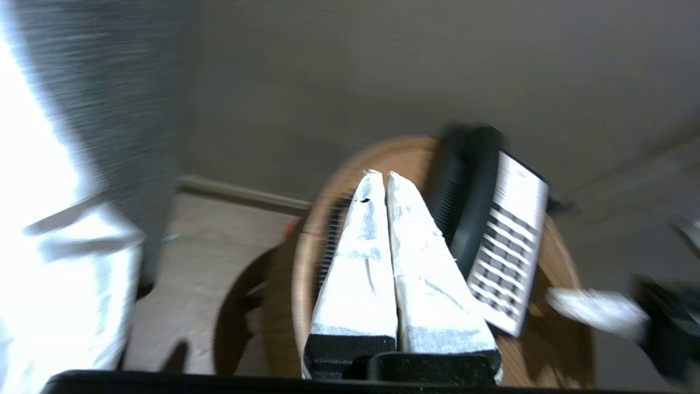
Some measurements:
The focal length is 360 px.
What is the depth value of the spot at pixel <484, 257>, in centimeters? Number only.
38.1

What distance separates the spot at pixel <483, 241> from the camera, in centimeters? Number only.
37.7

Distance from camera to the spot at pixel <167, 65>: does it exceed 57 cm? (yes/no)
no

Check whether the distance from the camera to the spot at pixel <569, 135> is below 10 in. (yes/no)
no

